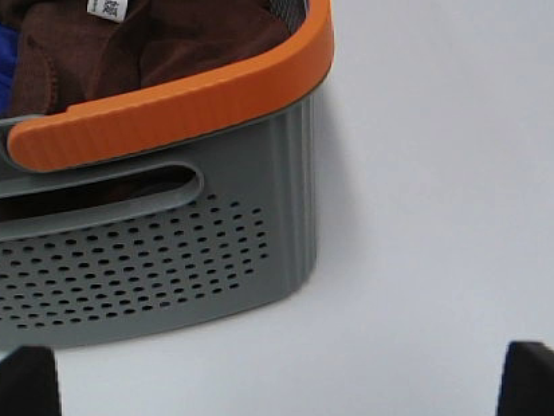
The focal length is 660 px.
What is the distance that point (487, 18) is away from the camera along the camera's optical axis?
601 millimetres

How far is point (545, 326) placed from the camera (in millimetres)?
397

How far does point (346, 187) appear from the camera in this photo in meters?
0.48

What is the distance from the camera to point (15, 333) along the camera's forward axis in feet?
1.28

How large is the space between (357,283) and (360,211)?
6.2 centimetres

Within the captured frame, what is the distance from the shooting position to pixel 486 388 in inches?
14.79

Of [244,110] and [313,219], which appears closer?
[244,110]

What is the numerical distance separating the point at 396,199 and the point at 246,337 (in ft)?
0.49

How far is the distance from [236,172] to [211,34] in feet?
0.65

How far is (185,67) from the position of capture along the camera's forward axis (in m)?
0.44

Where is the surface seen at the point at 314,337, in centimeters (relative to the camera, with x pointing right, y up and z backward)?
(2.3, -8.0, -40.6)

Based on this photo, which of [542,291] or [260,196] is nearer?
[260,196]

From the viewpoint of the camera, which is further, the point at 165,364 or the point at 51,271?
the point at 165,364

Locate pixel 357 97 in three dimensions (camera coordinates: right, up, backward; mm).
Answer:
(66, 91, -547)

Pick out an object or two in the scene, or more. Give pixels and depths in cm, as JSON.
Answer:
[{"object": "orange-rimmed basket", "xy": [187, 99], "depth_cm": 26.3}, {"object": "towel", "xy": [161, 35], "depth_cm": 46.3}]

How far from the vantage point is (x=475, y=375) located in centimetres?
38.2

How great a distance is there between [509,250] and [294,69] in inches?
9.17

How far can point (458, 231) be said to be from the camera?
17.66 inches
